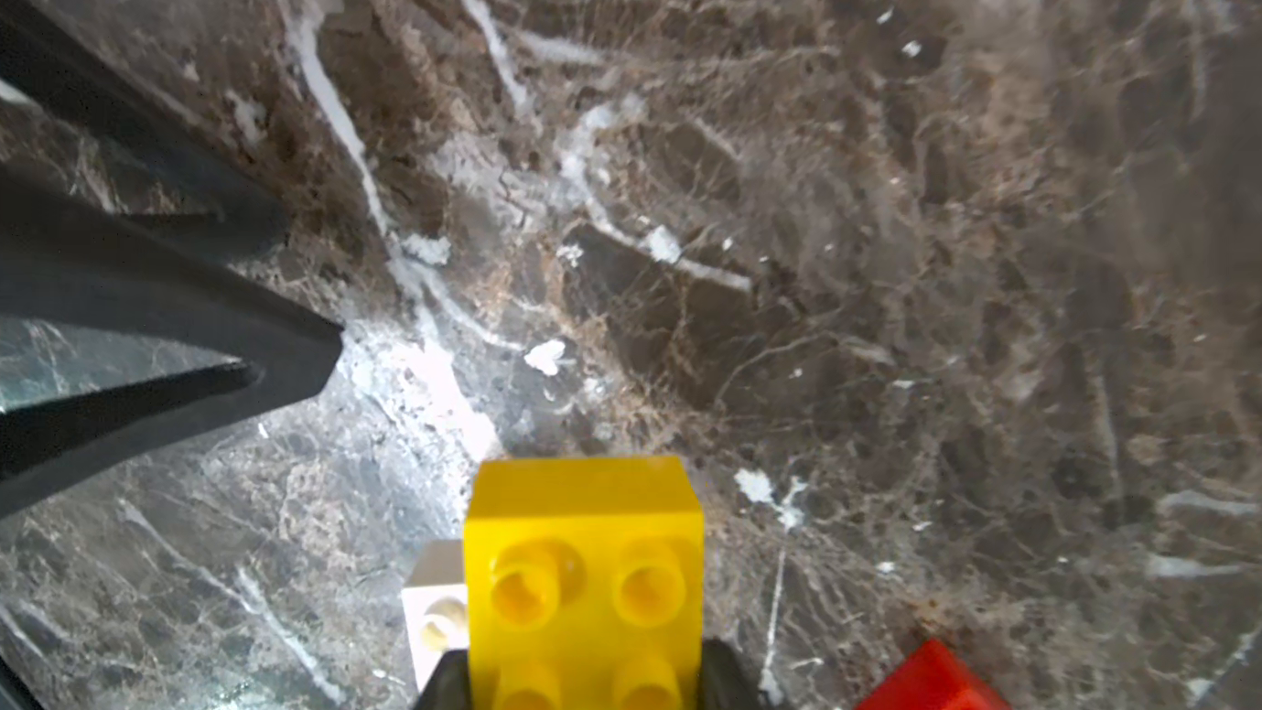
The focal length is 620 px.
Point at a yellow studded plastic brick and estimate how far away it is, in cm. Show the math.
Location: (585, 532)
Endpoints: (469, 658), (699, 654)
Size in the image = √((699 - 469)² + (658 - 654)²) = 230 px
Physical size ≈ 3.1 cm
Depth = focal length · physical size / size in the image = 620 · 3.1 / 230 = 8.4 cm
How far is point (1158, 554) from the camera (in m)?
0.159
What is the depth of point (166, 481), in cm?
17.2
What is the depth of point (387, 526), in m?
0.170
